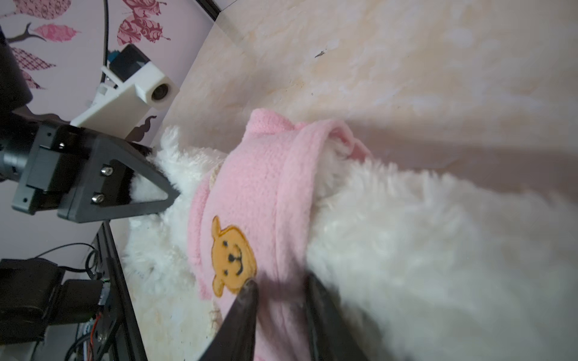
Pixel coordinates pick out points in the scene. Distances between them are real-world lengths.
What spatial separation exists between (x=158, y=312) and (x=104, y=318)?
6.03 inches

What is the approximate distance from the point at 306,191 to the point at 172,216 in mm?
143

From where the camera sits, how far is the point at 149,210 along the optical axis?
17.7 centimetres

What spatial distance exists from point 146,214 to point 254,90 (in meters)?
0.23

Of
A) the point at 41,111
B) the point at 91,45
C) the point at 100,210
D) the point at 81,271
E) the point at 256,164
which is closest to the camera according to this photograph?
the point at 256,164

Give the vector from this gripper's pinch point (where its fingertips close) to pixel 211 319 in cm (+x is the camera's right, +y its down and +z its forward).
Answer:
(-6.9, 9.1, 11.2)

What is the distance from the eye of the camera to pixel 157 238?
18.3 cm

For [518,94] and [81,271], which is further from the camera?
[81,271]

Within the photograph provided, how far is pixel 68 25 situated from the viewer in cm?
50.3

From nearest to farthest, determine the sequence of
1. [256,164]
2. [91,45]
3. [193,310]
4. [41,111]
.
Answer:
[256,164]
[193,310]
[41,111]
[91,45]

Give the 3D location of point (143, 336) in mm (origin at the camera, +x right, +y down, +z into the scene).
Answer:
(-184, 208, 271)

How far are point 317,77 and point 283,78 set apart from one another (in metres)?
0.06

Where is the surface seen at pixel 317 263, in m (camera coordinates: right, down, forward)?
(0.015, 0.035, 0.083)

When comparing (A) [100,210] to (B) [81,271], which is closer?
(A) [100,210]

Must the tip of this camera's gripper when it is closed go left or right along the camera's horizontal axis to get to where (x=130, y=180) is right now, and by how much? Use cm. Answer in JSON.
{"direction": "left", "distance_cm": 13.3}

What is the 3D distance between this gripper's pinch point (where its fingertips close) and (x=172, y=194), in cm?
12.9

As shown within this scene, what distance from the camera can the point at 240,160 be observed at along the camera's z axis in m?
0.12

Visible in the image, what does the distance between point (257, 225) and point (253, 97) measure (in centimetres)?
26.8

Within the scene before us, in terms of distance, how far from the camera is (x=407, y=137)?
0.15 meters

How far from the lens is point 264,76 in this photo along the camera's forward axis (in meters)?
0.33

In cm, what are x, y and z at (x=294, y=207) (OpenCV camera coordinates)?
(0.6, 1.4, 8.6)

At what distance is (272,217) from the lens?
9.1 cm

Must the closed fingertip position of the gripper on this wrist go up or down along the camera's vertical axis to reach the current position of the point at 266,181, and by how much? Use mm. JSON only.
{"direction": "up", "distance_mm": 46}

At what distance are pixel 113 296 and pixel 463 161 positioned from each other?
50.3 centimetres

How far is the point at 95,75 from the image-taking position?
55.1 centimetres

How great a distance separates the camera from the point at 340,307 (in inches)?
3.04

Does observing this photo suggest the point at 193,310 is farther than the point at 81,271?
No
